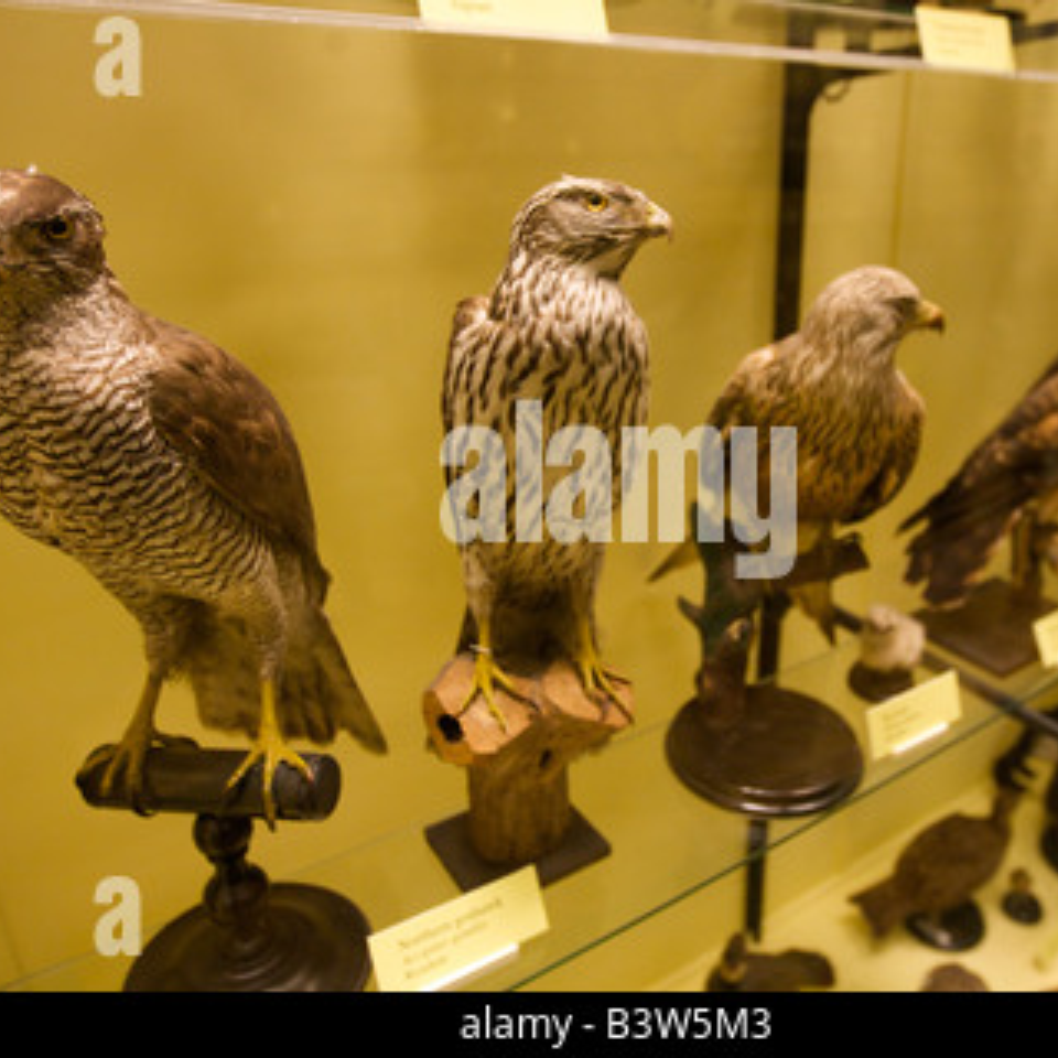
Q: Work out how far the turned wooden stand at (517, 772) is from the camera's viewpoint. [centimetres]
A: Roughly 98.0 cm from the viewpoint.
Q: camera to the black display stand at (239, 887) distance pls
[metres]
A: Maybe 0.939 m.
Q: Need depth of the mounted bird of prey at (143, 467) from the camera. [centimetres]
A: That's 73.2 cm.
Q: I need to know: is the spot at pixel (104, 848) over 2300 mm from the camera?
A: no
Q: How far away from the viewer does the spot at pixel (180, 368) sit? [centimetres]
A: The spot at pixel (180, 368) sits about 74.2 cm away.
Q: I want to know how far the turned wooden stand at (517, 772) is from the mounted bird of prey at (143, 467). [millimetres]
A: The distance is about 433 mm.
